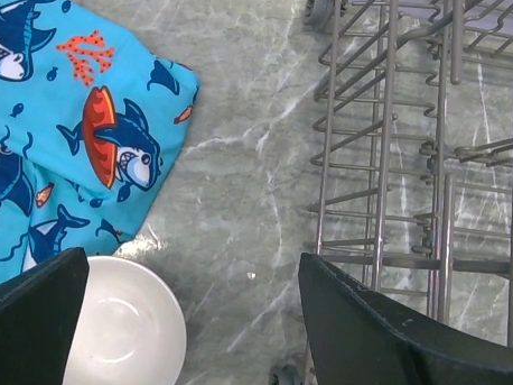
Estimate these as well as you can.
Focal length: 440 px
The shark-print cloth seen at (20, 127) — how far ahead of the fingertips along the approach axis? roughly 16.2 centimetres
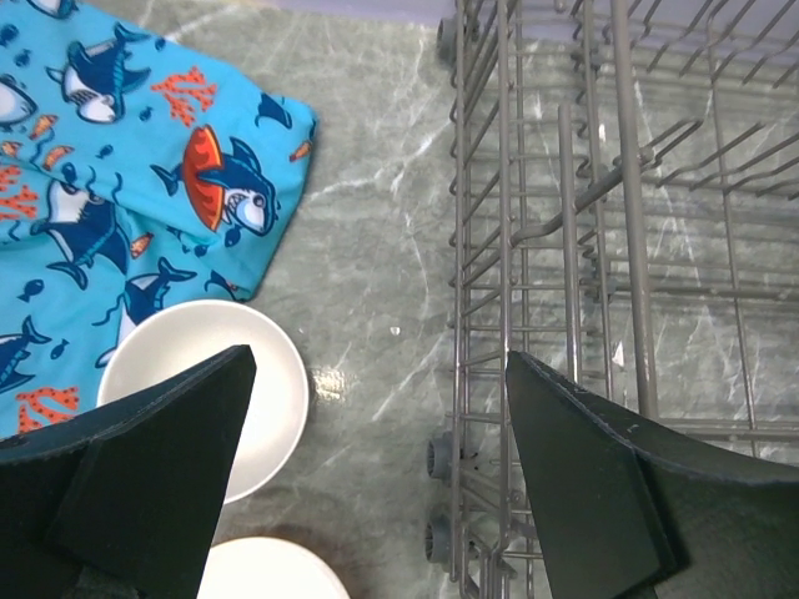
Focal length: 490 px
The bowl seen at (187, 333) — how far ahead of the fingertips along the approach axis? roughly 9.5 centimetres
